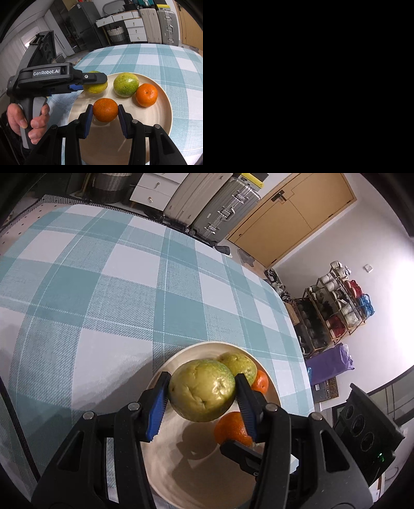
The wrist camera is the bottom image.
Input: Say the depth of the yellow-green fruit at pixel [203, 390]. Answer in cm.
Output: approximately 9.2 cm
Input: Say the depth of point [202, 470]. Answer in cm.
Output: approximately 11.8 cm
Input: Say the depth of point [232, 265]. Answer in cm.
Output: approximately 36.5 cm
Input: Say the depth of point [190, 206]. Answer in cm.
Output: approximately 104.5 cm
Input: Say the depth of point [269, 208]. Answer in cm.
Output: approximately 136.7 cm
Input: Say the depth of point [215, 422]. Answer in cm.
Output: approximately 15.3 cm
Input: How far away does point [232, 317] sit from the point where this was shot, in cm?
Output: approximately 26.2 cm
